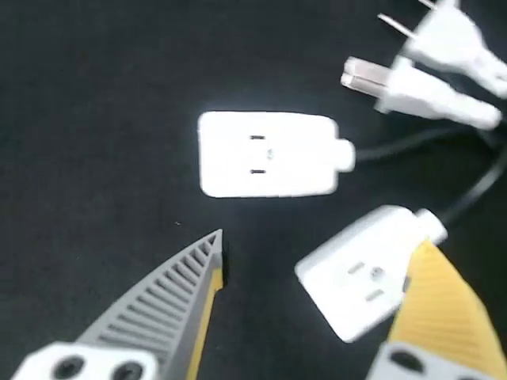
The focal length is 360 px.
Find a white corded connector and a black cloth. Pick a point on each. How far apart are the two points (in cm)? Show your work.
White corded connector: at (254, 153), depth ≈ 12.5 cm
Black cloth: at (109, 82), depth ≈ 14.3 cm
Gap in the image plane ≈ 6.4 cm
Depth gap = 14.3 − 12.5 = 1.8 cm
Distance = √(gap in the image plane² + depth gap²) = √(6.4² + 1.8²) = 6.6 cm
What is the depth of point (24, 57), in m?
0.143
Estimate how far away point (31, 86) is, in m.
0.144
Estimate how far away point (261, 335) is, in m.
0.152
